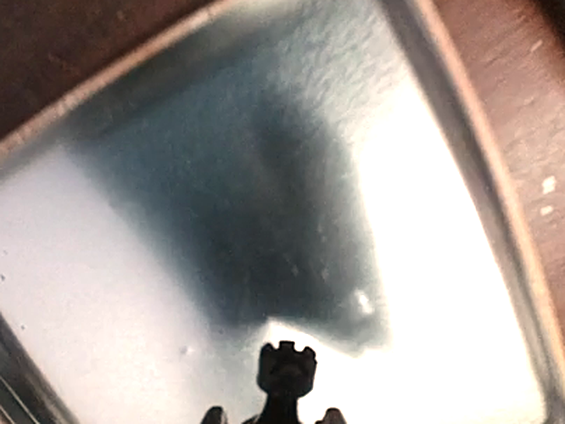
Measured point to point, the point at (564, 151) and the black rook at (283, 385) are 98mm apart.
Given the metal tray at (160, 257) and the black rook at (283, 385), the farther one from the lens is the metal tray.
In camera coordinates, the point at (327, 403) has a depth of 135mm.
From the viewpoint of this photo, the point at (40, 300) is 131mm away.
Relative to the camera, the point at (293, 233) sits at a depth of 122mm.
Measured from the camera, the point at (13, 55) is 114mm away.
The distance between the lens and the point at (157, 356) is 134mm.
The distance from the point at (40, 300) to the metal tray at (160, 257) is 44mm.
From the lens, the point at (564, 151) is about 115mm away.
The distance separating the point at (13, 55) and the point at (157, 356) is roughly 98mm.
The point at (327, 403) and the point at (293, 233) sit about 56mm from each other.
